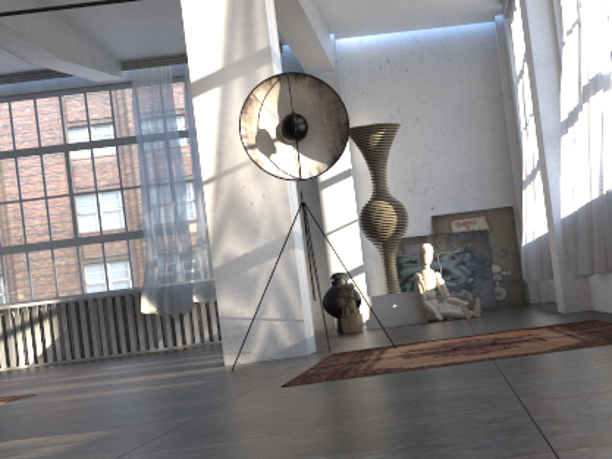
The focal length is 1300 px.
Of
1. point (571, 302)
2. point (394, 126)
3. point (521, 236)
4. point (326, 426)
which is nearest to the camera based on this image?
point (326, 426)

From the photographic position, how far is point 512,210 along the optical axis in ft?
59.0

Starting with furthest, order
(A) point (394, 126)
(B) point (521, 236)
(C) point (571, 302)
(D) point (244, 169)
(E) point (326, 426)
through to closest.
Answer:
1. (B) point (521, 236)
2. (A) point (394, 126)
3. (C) point (571, 302)
4. (D) point (244, 169)
5. (E) point (326, 426)

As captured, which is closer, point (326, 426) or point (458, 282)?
point (326, 426)

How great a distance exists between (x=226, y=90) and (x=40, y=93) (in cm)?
984

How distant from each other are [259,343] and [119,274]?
9449mm

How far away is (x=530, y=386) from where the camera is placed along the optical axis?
406 cm

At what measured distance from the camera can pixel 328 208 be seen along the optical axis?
17.9m

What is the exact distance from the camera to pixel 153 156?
1839 cm

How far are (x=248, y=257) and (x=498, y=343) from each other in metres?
2.76

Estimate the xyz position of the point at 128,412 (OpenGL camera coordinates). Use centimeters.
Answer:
(-72, -75, -552)

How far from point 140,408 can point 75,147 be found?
43.7 ft

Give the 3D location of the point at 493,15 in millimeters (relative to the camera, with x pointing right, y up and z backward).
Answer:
(2542, 2924, -17594)

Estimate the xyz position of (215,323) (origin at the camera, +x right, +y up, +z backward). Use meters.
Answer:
(-1.20, -1.27, -18.01)

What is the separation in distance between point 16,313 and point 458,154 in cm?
633

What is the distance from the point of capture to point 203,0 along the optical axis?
9470 millimetres

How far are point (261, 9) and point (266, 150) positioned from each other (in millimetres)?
1153

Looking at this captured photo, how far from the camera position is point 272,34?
9.61 m

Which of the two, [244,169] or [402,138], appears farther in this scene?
[402,138]

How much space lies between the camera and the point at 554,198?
11197mm

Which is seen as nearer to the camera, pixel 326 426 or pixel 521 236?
pixel 326 426

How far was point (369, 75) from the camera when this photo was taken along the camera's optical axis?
1831 cm

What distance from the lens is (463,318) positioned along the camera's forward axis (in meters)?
13.9
